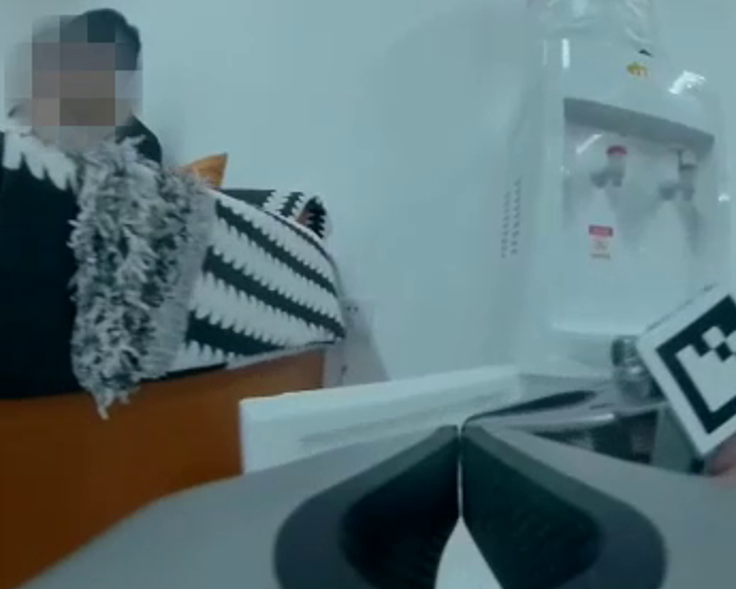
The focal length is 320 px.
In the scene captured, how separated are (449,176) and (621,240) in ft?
1.376

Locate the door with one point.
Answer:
[380, 412]

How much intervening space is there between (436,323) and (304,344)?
305 millimetres

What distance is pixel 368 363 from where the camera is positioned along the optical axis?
2.382ft

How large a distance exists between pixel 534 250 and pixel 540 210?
0.049 meters

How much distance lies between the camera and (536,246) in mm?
328

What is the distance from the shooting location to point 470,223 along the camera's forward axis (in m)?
0.653

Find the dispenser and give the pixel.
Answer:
(628, 176)

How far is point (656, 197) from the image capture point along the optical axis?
1.004ft

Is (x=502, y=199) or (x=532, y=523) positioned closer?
(x=532, y=523)

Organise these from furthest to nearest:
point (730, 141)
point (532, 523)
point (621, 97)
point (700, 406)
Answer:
point (730, 141)
point (621, 97)
point (700, 406)
point (532, 523)

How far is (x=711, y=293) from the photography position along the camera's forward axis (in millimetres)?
98

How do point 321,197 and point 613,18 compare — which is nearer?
point 613,18

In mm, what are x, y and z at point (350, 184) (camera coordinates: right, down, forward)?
(-45, -249, 727)

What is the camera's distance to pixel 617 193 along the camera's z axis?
322mm

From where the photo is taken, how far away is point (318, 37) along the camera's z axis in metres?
0.751

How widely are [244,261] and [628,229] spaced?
47.6 cm

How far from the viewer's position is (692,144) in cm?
27.1

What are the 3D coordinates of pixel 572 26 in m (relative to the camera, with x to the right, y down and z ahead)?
(0.300, -0.439, 0.345)
